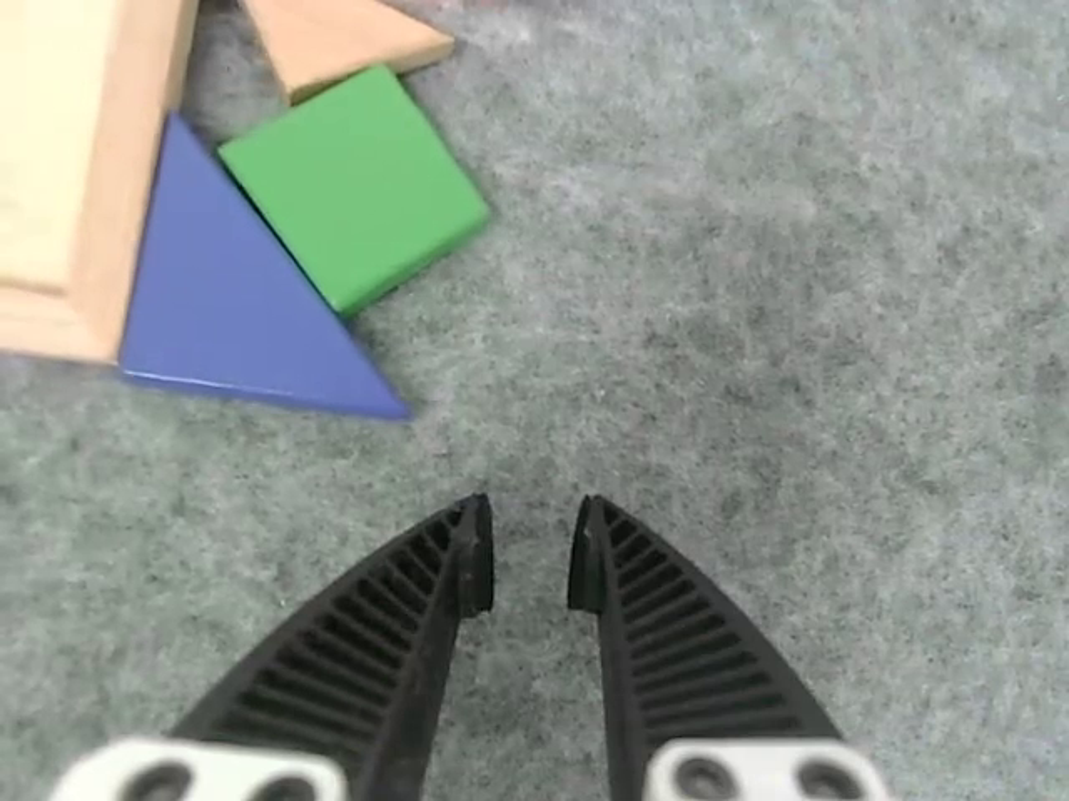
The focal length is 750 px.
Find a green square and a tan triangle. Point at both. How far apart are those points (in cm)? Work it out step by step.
Green square: at (354, 179), depth ≈ 13.8 cm
Tan triangle: at (318, 40), depth ≈ 14.1 cm
Difference across the image ≈ 2.8 cm
Depth difference = 14.1 − 13.8 = 0.3 cm
Straight-line distance = √(difference across the image² + depth difference²) = √(2.8² + 0.3²) = 2.8 cm
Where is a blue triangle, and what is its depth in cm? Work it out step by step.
Pixel: (227, 317)
Edges: (140, 381), (295, 262)
Size in the image = √((295 − 140)² + (381 − 262)²) = 195 px
True size ≈ 3.2 cm
Distance from the camera = focal length × true size / size in the image = 750 × 3.2 / 195 = 12.3 cm
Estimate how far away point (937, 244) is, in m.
0.18
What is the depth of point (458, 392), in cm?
14.7
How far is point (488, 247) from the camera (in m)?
0.15
